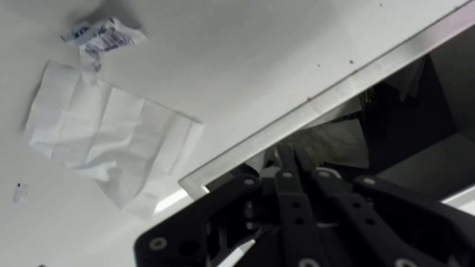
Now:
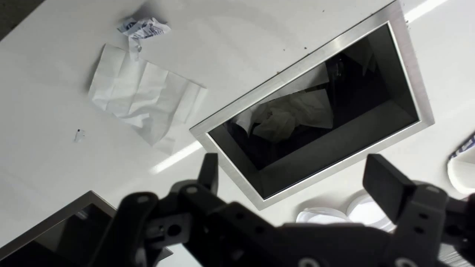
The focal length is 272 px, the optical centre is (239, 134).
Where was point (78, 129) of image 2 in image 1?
[19, 184]
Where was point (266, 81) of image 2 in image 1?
[290, 112]
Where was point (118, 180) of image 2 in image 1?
[80, 251]
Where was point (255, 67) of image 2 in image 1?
[274, 92]
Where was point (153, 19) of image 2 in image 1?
[114, 20]
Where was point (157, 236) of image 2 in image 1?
on the gripper
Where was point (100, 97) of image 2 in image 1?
[42, 139]
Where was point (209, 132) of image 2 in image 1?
[207, 184]
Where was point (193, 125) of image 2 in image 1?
[184, 175]
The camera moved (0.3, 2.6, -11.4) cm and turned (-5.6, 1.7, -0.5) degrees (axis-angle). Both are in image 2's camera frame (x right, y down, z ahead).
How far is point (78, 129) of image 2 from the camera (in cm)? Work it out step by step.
In image 1: (19, 184)
Lens distortion: small
With the camera's turn undone = (19, 184) rotated by (5.6, -1.7, 0.5) degrees = (8, 156)
Disparity in x = 8 - 78 = -70 px
Pixels from centre = 8 - 239 = -231 px
Depth = (focal length * move right - pixels from centre * move ahead) / disparity = (272 * 0.3 - (-231) * (-11.4)) / (-70) = (81.6 - 2633.4) / (-70) = -2551.8 / (-70) = 36.5 cm
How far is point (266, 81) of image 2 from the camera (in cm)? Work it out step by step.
In image 1: (290, 112)
Lens distortion: small
With the camera's turn undone = (290, 112) rotated by (5.6, -1.7, 0.5) degrees = (283, 86)
Disparity in x = 283 - 266 = 17 px
Pixels from centre = 283 - 239 = 44 px
Depth = (focal length * move right - pixels from centre * move ahead) / disparity = (272 * 0.3 - 44 * (-11.4)) / 17 = (81.6 - (-501.6)) / 17 = 583.2 / 17 = 34.3 cm
